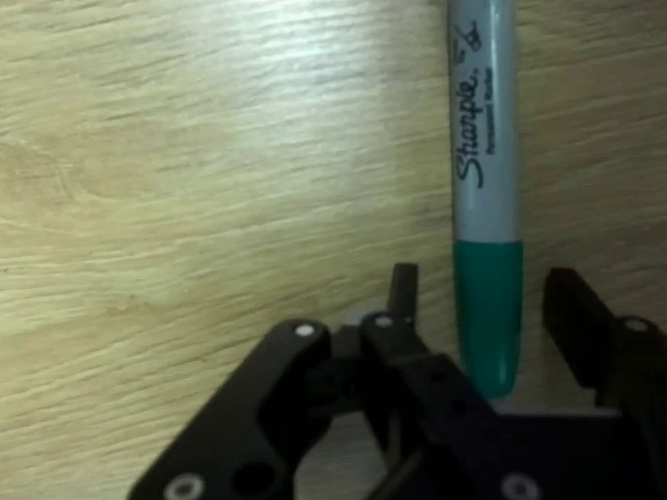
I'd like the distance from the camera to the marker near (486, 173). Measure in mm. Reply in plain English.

Close to 148 mm.

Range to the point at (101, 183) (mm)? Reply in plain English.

Maybe 164 mm.

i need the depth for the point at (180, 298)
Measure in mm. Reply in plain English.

169 mm.

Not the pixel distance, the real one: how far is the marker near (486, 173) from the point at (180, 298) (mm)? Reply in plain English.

Roughly 104 mm in a straight line.

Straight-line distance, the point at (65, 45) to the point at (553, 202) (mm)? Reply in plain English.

About 157 mm, straight-line.

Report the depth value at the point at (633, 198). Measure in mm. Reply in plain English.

It's roughly 161 mm from the lens.

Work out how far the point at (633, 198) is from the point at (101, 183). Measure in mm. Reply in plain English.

Roughly 170 mm.

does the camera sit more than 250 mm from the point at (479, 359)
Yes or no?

no

